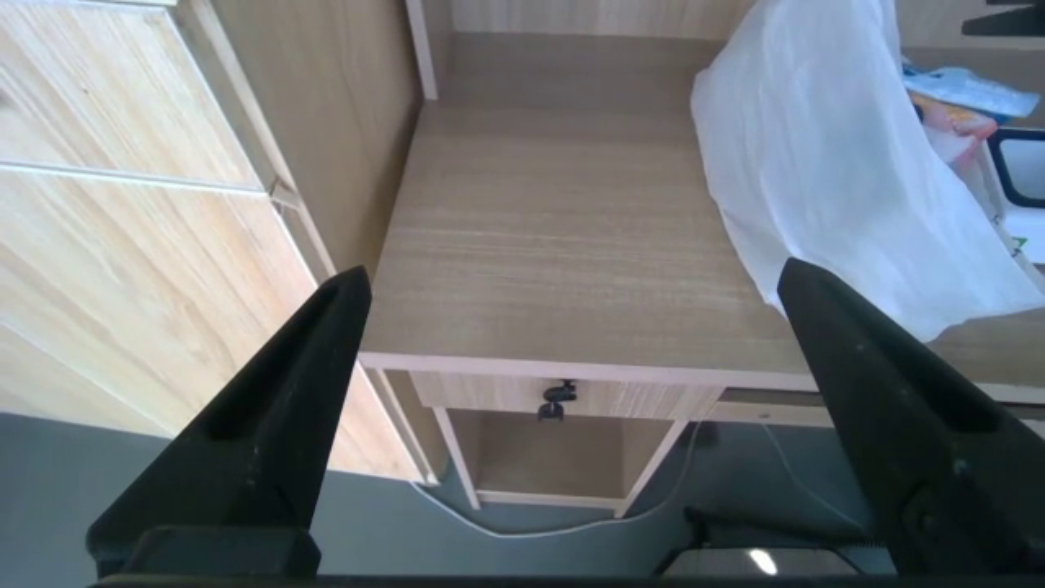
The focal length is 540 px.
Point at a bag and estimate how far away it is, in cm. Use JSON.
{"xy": [840, 196], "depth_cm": 38.8}
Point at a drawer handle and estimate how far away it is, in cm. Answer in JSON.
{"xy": [564, 392], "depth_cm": 46.2}
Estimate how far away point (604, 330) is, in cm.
44.0
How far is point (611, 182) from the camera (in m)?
0.537
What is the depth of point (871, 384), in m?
0.094
